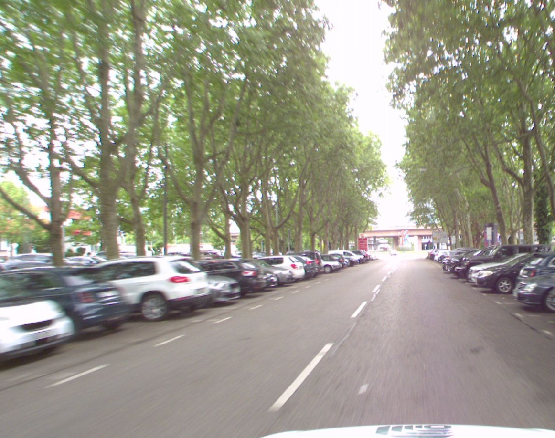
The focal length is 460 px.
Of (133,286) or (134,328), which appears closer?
(134,328)

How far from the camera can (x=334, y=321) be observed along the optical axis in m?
10.2

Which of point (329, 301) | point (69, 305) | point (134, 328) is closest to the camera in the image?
point (69, 305)

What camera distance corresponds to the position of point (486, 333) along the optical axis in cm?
780

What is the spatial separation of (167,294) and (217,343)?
435 centimetres

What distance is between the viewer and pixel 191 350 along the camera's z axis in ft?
27.3

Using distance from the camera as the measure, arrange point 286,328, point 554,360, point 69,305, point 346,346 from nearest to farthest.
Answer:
point 554,360, point 346,346, point 286,328, point 69,305

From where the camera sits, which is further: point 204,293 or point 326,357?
point 204,293

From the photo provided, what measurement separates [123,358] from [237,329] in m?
2.56

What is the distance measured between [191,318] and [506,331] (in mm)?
8134

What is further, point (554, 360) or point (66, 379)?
point (66, 379)

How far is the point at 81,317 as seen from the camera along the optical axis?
10.4 m

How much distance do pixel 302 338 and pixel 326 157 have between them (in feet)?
102

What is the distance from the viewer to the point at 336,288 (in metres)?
19.5

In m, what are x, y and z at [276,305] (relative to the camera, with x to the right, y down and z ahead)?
(0.10, 2.62, 14.57)

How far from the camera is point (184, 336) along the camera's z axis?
9935 millimetres

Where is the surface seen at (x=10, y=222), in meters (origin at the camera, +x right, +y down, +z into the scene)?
(-23.51, 0.61, 51.91)

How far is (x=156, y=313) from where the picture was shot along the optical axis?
12.9m

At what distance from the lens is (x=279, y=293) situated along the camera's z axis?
1924 cm

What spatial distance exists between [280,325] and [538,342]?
5.48 meters

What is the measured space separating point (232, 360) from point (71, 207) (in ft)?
76.0

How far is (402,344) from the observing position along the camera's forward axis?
23.7 feet

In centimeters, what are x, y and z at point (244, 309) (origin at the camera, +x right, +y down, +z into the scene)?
(-80, 263, 1411)
